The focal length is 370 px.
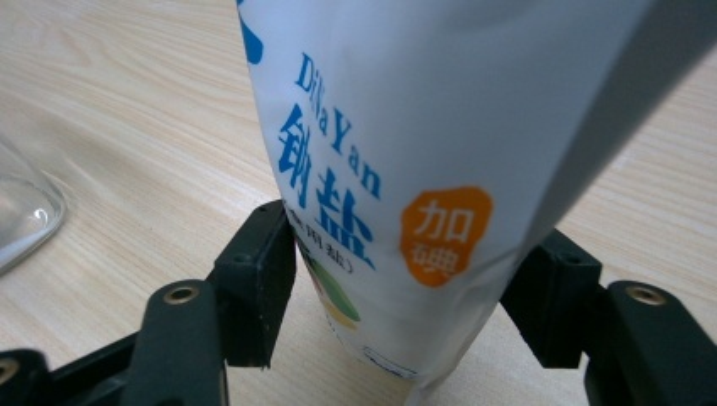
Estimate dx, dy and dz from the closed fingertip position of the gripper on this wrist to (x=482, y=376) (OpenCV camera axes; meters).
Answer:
(0.039, 0.057, 0.026)

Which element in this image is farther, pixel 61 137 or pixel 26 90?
pixel 26 90

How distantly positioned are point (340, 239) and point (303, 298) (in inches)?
4.25

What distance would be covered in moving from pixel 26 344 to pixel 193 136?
0.13 m

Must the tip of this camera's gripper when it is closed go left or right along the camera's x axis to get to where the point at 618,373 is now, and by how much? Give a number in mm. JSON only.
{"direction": "right", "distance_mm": 36}

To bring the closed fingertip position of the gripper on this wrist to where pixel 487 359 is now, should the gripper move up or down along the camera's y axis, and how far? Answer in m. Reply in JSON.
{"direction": "down", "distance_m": 0.052}

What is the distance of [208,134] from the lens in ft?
0.72

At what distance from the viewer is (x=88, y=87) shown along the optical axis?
25.1 cm

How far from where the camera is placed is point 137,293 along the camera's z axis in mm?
159

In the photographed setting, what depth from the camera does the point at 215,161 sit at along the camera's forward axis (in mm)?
207

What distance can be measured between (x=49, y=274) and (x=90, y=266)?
17 millimetres

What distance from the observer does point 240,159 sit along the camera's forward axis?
207 mm

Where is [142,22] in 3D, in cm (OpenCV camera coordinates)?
(-18.1, -15.3, 30.8)

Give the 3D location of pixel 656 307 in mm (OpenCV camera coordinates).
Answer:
(52, 18, 63)

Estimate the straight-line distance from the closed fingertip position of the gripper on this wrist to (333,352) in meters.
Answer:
0.06

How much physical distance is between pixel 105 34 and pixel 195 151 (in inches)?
6.92

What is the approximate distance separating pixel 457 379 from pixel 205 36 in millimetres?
299

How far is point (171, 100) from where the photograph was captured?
0.24 meters

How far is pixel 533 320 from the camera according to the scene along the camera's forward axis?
0.262 feet

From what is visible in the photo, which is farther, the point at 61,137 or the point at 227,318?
the point at 61,137

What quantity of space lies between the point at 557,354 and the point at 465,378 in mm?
70

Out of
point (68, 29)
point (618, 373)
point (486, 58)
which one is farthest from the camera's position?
point (68, 29)

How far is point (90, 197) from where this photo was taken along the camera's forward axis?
0.19 m

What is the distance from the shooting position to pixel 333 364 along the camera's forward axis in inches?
5.54

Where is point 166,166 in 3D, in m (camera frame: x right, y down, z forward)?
(-0.107, -0.021, 0.204)

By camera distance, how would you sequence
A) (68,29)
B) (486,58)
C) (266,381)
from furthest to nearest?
1. (68,29)
2. (266,381)
3. (486,58)

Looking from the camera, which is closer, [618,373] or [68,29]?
[618,373]
